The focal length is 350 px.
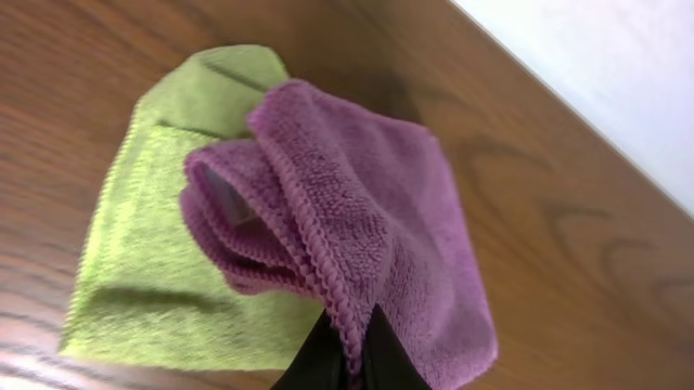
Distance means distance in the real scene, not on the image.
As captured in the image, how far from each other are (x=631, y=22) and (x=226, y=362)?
1.210ft

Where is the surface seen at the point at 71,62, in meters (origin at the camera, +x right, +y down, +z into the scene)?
(-0.136, -0.065, 0.170)

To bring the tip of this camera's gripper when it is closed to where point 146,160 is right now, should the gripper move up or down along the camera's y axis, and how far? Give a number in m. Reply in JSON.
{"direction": "up", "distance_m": 0.051}

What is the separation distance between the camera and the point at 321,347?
67 millimetres

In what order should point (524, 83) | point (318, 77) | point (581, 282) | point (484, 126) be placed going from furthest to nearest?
point (581, 282) > point (524, 83) > point (484, 126) > point (318, 77)

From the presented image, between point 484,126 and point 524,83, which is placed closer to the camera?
point 484,126

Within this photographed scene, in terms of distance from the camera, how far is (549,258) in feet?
1.046

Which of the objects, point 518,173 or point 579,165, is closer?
point 518,173

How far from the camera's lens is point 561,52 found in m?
0.306

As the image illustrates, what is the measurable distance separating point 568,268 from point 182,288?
33.0 centimetres

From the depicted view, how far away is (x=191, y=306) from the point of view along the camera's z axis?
0.184 m

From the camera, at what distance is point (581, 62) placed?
1.018 feet

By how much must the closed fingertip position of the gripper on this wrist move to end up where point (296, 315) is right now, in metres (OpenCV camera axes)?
(-0.030, 0.035, 0.107)

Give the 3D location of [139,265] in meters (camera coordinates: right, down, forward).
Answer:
(-0.106, 0.036, 0.177)

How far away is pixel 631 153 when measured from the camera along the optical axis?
0.384m

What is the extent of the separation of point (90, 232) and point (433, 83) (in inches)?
9.25

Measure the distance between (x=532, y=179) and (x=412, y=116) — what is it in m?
0.137

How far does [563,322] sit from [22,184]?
408 mm

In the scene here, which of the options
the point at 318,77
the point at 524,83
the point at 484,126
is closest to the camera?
the point at 318,77

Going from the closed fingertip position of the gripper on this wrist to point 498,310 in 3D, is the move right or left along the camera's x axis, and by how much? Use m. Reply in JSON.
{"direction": "right", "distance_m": 0.124}

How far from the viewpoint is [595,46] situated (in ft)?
0.964

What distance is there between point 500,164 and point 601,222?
0.152 m

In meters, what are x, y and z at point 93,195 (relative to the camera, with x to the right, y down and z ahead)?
(-0.127, 0.000, 0.173)

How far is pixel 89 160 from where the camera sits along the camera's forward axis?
17.3 cm

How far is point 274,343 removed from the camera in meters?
0.197

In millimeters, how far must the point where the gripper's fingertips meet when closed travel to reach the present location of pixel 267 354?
124

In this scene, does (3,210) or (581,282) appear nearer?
(3,210)
